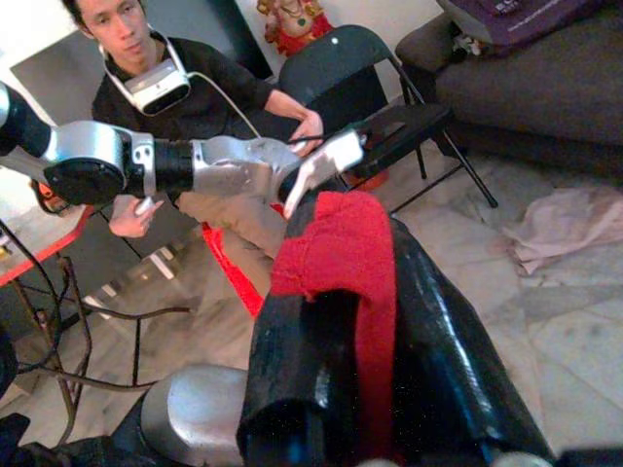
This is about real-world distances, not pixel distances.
The distance separating point column 565, row 191 and point column 294, row 164 is roughly one hundred five centimetres.
The z-distance from the camera to point column 267, row 249 is one hundred four centimetres.
Point column 294, row 164 has a depth from the camera of forty-two centimetres.
